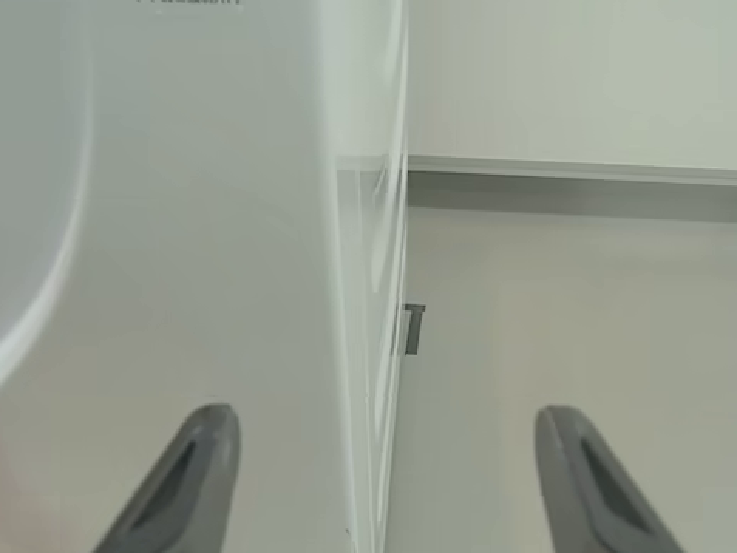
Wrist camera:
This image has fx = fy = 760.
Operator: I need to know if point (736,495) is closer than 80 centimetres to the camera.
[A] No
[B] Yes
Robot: B
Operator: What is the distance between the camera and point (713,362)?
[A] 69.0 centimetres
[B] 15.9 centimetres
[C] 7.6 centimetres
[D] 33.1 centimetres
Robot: A
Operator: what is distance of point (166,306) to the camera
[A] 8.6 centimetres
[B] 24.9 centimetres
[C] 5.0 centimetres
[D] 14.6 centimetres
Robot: B
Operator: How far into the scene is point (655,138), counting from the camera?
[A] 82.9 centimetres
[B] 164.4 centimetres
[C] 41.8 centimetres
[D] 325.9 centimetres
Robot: A
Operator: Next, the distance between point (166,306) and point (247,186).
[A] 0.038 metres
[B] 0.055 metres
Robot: B
